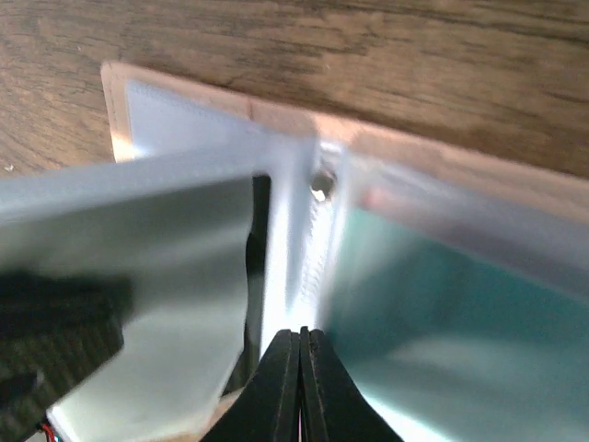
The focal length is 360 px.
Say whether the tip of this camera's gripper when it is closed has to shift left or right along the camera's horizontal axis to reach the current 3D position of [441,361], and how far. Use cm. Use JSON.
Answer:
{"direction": "right", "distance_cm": 3.1}

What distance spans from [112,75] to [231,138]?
0.176ft

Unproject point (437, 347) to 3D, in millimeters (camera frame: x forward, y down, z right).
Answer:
(78, 28, 32)

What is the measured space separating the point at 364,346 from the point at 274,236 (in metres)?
0.04

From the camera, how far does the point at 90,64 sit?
0.12 m

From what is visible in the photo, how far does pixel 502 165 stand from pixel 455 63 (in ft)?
0.06

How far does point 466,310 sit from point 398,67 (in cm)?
5.0

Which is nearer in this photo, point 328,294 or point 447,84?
point 447,84

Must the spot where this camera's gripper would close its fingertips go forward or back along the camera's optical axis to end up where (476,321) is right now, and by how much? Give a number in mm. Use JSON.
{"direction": "back", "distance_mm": 23}

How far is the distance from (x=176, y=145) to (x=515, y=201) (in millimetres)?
89

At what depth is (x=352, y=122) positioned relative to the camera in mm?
76

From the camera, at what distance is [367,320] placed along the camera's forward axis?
86 millimetres

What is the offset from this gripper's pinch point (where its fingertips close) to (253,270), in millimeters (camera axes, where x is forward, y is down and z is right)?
(0, -21, -12)

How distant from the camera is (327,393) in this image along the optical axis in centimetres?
6.2

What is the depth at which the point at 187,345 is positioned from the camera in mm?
94

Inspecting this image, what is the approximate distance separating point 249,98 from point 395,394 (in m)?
0.08

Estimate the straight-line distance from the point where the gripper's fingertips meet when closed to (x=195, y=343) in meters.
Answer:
0.03

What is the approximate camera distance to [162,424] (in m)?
0.10

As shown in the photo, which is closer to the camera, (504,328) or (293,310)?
(504,328)

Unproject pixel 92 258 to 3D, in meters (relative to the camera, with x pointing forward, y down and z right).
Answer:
(0.073, 0.008, -0.041)

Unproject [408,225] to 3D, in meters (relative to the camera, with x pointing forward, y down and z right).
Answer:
(0.074, 0.001, 0.024)

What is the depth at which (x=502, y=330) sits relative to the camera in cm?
7.0

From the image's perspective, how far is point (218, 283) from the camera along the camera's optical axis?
3.56 inches

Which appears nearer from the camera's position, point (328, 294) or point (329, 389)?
point (329, 389)

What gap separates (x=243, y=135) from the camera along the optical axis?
0.302 ft
